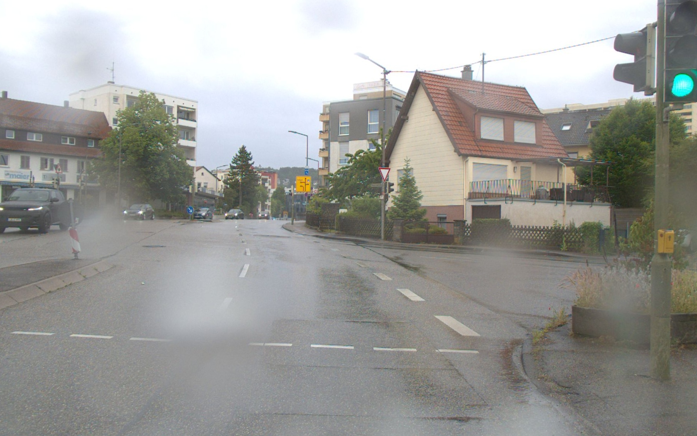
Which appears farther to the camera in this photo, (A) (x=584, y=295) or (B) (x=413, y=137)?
(B) (x=413, y=137)

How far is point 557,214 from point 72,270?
2500 centimetres

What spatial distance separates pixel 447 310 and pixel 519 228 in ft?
59.9

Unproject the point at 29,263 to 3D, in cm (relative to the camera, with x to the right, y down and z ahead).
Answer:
(-704, 97, 1384)

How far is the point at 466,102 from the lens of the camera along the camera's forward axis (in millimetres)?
34419

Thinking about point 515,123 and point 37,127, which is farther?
point 37,127

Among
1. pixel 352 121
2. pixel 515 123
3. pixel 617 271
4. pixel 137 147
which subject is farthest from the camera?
pixel 137 147

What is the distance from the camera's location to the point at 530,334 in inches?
320

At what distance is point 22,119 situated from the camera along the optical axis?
7361 cm

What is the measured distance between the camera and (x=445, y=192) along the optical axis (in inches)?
1344

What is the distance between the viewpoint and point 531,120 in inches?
1404

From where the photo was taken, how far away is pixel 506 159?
33942 millimetres

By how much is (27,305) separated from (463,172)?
86.1 ft

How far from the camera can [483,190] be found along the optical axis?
33.1 meters

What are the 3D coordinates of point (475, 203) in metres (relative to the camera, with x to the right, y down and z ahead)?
(6.56, -0.72, 32.29)

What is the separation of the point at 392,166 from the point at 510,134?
750cm

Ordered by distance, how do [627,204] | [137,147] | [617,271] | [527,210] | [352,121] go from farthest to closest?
1. [137,147]
2. [352,121]
3. [627,204]
4. [527,210]
5. [617,271]

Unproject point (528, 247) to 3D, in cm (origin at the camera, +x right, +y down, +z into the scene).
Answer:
(766, 119, 2654)

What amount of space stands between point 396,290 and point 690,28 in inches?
300

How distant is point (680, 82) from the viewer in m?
5.27

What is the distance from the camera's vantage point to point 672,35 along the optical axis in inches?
210

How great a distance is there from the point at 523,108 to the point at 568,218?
7666mm
